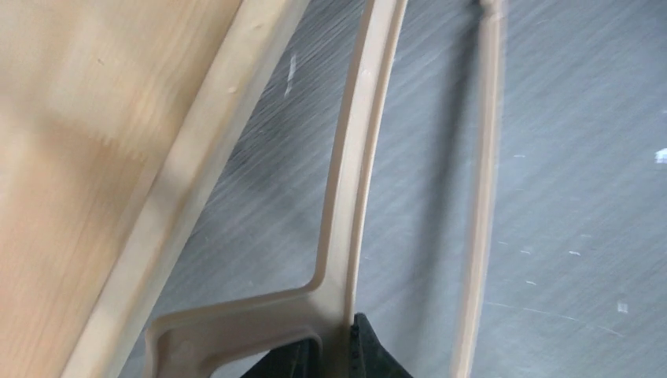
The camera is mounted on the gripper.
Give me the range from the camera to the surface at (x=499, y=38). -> 6.7 in.
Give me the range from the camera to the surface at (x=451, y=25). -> 6.6 in.
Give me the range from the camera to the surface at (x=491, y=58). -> 6.8 in.
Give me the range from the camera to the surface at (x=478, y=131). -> 7.3 in.
